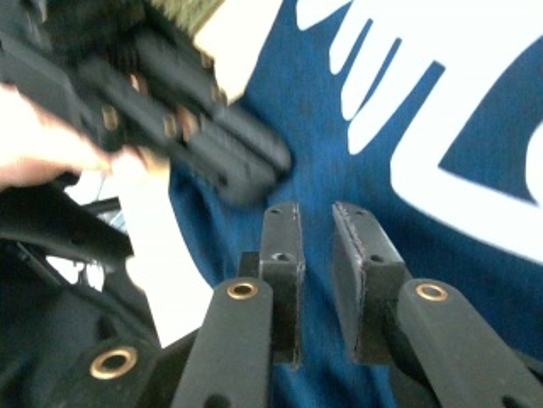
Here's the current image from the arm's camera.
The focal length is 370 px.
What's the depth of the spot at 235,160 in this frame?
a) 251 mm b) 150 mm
b
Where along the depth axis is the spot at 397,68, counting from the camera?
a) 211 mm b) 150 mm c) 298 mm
b
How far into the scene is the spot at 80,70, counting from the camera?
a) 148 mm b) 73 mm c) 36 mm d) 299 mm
a
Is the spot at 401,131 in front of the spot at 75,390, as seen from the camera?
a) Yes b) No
b
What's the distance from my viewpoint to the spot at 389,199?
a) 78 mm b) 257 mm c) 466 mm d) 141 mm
d
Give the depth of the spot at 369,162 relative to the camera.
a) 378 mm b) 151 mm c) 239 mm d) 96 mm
b
